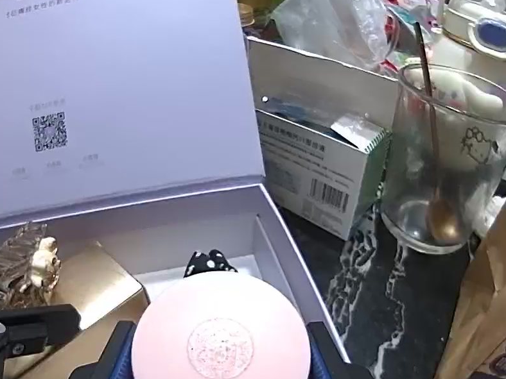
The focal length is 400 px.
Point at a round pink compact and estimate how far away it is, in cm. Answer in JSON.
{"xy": [220, 360], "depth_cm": 10.5}
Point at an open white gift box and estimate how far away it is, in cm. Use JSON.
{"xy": [281, 238], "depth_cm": 19.1}
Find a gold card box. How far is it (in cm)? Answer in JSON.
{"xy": [95, 289], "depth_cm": 18.3}
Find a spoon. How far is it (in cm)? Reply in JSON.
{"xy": [445, 220], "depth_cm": 22.8}
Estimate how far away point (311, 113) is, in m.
0.243
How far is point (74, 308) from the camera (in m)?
0.160
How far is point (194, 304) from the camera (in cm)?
11.5
